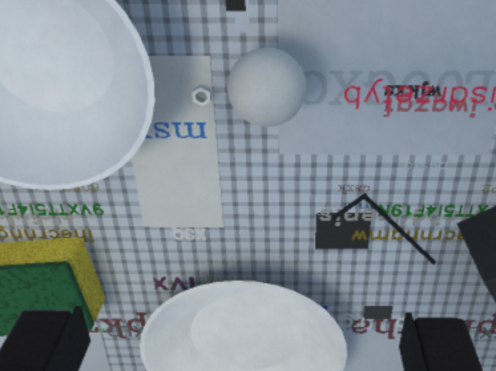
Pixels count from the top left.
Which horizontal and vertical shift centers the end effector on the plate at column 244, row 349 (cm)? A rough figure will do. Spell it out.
left two centimetres, then down twenty-two centimetres

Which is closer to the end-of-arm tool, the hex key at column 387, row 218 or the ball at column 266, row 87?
the ball

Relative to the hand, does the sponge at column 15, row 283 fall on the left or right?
left

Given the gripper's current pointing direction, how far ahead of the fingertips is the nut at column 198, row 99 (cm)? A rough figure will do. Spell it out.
sixteen centimetres

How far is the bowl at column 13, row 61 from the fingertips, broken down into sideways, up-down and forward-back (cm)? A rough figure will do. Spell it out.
left thirteen centimetres, then up one centimetre, then forward sixteen centimetres

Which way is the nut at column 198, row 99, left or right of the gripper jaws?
left

